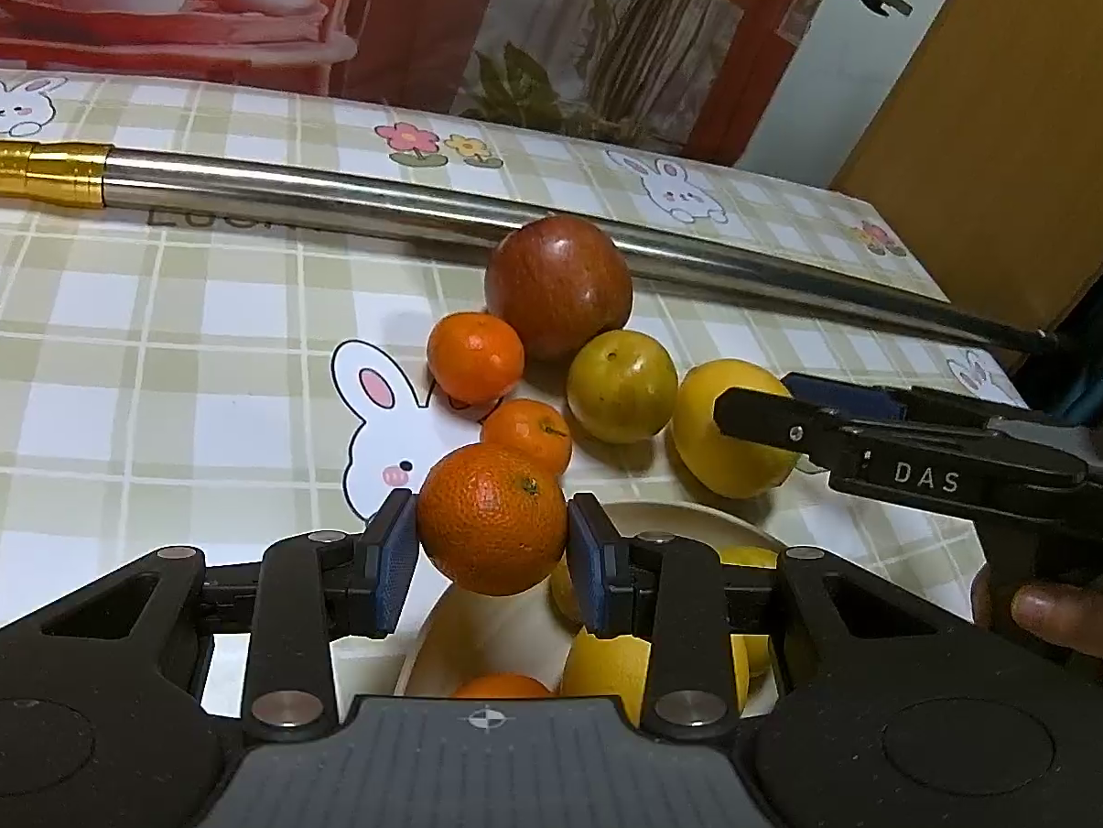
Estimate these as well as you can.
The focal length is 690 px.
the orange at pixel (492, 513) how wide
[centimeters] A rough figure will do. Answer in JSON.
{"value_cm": 3}
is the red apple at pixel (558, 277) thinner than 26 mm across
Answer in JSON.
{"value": false}
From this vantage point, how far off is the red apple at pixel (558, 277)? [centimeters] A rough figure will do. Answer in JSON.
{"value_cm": 27}
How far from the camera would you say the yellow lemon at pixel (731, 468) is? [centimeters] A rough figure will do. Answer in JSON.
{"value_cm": 26}
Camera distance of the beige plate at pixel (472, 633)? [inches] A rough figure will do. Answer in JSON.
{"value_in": 8}
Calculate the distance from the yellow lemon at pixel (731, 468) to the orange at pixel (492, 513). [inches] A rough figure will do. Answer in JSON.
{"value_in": 6}
